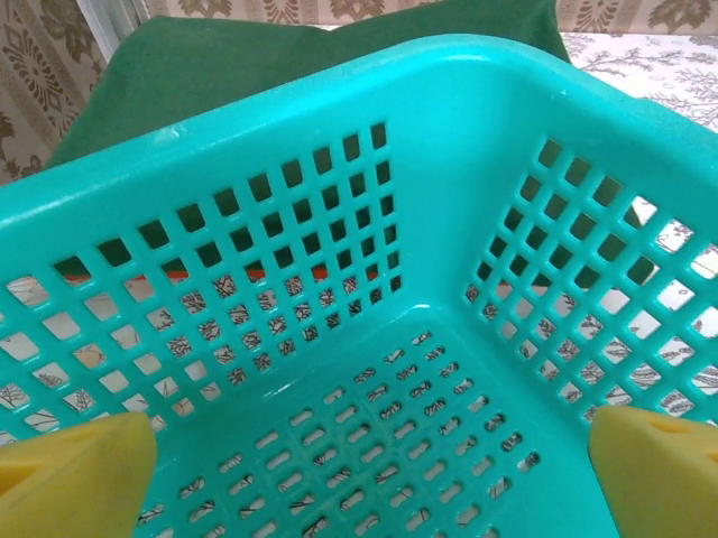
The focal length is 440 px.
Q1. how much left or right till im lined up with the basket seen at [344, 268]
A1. The TCP must translate sideways to align with the basket, by 9 millimeters to the left.

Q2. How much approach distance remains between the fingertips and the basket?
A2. Along where the gripper points, the separation between its tips and the basket is 90 millimeters.

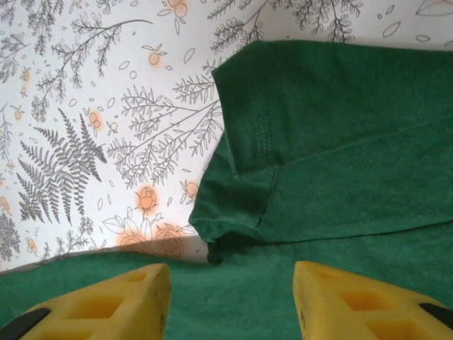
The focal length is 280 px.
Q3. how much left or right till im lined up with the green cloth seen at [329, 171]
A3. The TCP must translate sideways to align with the green cloth seen at [329, 171], by 58 millimeters to the right.

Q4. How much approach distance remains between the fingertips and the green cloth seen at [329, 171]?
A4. Along where the gripper points, the separation between its tips and the green cloth seen at [329, 171] is 74 millimeters.

